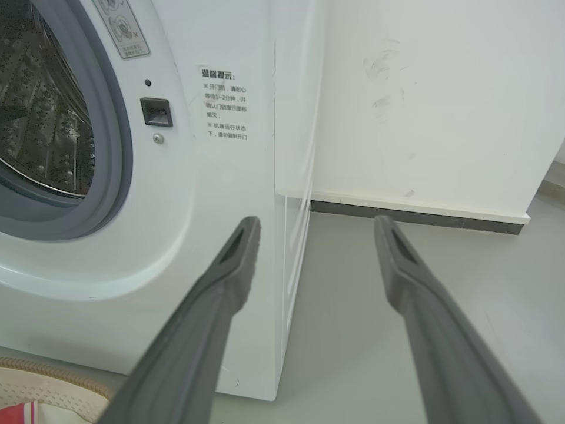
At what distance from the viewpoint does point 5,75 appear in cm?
54.7

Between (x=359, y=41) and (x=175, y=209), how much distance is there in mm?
643

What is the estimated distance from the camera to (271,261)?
292 mm

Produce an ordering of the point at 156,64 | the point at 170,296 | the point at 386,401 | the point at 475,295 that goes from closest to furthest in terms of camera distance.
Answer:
1. the point at 156,64
2. the point at 170,296
3. the point at 386,401
4. the point at 475,295

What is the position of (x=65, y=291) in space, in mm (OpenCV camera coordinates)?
(-285, 105, 402)

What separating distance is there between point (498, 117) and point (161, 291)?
33.62 inches

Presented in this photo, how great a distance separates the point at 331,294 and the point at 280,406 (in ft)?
0.890

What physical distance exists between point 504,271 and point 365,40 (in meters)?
0.723

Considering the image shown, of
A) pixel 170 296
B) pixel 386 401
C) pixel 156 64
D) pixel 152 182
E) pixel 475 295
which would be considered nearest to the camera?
pixel 156 64

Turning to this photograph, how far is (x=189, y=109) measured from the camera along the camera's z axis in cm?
21.6

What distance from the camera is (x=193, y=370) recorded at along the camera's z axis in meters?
0.063

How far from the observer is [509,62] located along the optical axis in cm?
62.3

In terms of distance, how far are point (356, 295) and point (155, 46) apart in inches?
25.07

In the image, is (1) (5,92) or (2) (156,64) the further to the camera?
(1) (5,92)

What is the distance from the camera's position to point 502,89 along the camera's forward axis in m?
0.657

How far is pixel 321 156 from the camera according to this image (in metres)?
0.871

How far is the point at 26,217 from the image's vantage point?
371 millimetres

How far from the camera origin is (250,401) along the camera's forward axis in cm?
50.4

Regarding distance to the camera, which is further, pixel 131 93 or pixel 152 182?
pixel 152 182

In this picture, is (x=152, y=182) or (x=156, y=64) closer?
(x=156, y=64)

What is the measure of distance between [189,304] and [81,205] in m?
0.305

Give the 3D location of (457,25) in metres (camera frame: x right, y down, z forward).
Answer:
(0.401, -0.434, 0.613)

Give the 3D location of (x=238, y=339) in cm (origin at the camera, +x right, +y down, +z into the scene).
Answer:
(-5.7, 16.5, 38.2)
